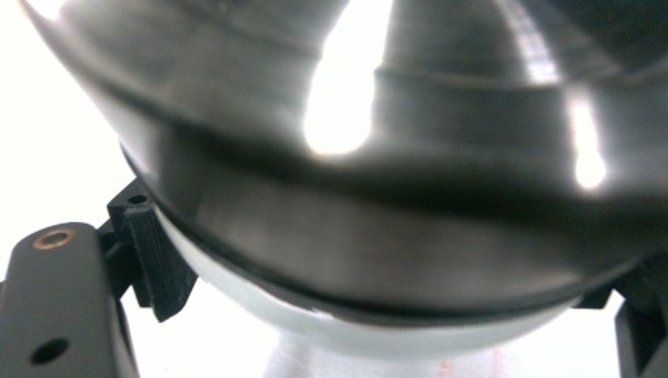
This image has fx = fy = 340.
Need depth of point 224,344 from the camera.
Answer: About 0.158 metres.
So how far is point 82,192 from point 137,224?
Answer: It comes to 0.166 metres.
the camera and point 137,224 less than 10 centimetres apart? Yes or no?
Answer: yes
